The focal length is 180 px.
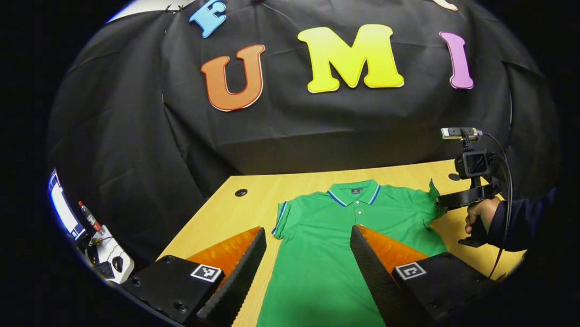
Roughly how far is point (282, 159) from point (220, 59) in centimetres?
55.8

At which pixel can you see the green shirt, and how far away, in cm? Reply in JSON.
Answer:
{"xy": [339, 254], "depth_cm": 32.1}

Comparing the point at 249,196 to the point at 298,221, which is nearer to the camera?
the point at 298,221

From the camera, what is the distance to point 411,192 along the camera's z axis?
0.43 m

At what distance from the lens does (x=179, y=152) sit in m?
0.72

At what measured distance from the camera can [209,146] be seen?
2.384ft

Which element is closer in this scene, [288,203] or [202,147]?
[288,203]

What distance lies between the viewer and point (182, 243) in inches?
16.29

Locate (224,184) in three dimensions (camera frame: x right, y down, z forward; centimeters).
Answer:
(-29.6, 10.5, 73.9)

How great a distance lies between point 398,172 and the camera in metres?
0.55

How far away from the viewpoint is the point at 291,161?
0.70m

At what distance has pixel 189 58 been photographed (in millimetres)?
563

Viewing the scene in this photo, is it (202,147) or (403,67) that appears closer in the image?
(403,67)

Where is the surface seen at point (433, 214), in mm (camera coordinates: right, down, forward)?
(358, 153, 311)

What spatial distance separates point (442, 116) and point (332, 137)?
45.1cm

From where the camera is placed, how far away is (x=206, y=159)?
2.554 feet

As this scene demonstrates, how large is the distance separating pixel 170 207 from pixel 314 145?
77.6cm

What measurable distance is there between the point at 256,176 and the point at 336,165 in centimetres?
35.5
